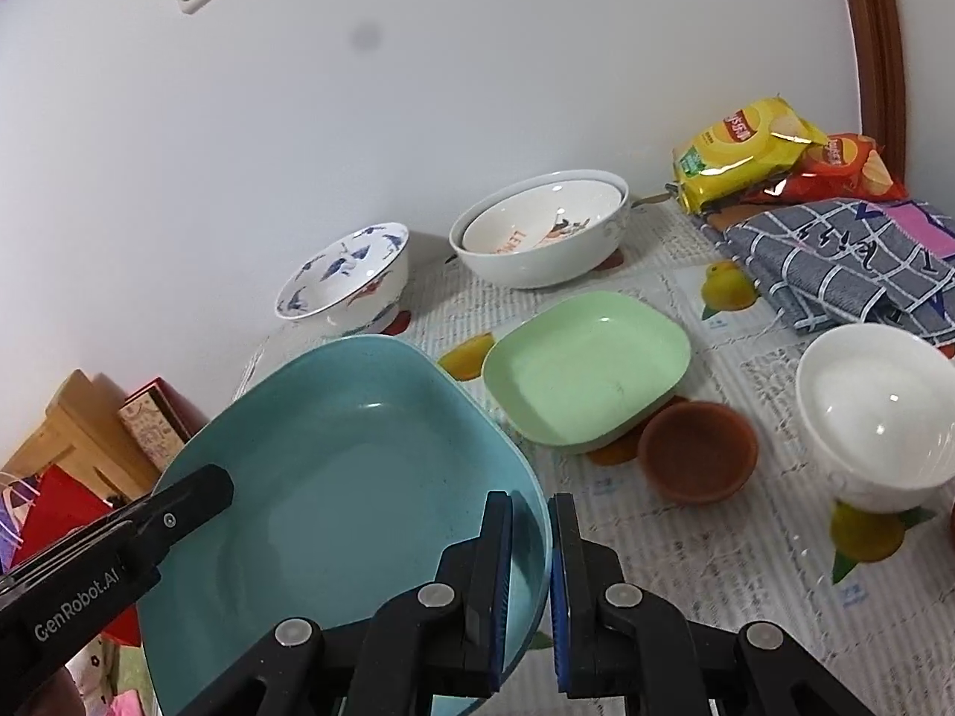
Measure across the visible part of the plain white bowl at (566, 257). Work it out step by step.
Actual size ≈ 16.8 cm
Edges: (460, 257), (629, 204)
Apparent size = √((629 − 460)² + (257 − 204)²) = 177 px
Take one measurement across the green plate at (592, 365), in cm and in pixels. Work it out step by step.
Actual size ≈ 14.5 cm
Edges: (511, 420), (665, 317)
Apparent size = √((665 − 511)² + (420 − 317)²) = 185 px
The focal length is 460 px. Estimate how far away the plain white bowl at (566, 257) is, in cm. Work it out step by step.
Distance = focal length × actual size / apparent size = 460 × 16.8 / 177 = 43.7 cm
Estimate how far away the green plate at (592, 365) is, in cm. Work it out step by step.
Distance = focal length × actual size / apparent size = 460 × 14.5 / 185 = 36.1 cm
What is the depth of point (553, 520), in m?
0.10
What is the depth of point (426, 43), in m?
0.40
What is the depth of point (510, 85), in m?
0.45
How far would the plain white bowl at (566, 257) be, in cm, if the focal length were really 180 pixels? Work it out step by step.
Distance = focal length × actual size / apparent size = 180 × 16.8 / 177 = 17.1 cm
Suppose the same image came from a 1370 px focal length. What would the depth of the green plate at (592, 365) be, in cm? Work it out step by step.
Distance = focal length × actual size / apparent size = 1370 × 14.5 / 185 = 107.4 cm
